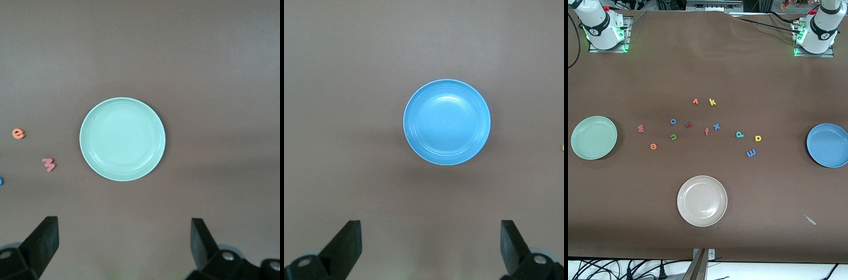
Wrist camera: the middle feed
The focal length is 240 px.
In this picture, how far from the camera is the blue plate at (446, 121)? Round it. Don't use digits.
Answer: Fifty-five centimetres
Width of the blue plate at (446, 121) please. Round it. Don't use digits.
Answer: Twenty centimetres
